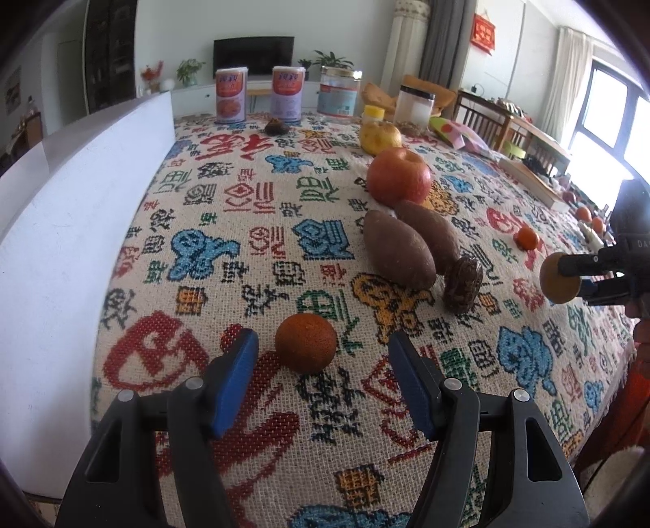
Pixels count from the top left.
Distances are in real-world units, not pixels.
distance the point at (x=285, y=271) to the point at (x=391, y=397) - 10.9cm
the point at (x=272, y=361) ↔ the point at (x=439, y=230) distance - 14.7cm
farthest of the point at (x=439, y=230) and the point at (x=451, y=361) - the point at (x=439, y=230)
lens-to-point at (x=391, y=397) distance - 12.2cm
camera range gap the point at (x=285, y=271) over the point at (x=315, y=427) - 6.9cm
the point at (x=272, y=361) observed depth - 13.1cm
